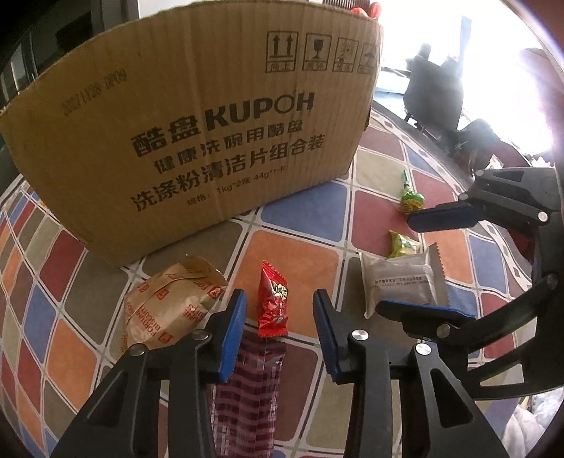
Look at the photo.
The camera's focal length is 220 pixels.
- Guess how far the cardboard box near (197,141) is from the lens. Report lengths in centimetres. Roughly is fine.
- 10 cm
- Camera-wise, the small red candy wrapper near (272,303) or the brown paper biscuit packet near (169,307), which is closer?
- the brown paper biscuit packet
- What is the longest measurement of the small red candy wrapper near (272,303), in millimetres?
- 42 mm
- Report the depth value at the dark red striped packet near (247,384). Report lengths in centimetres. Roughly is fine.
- 10 cm
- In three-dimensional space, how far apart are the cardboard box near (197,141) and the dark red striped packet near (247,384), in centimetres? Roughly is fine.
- 13 cm
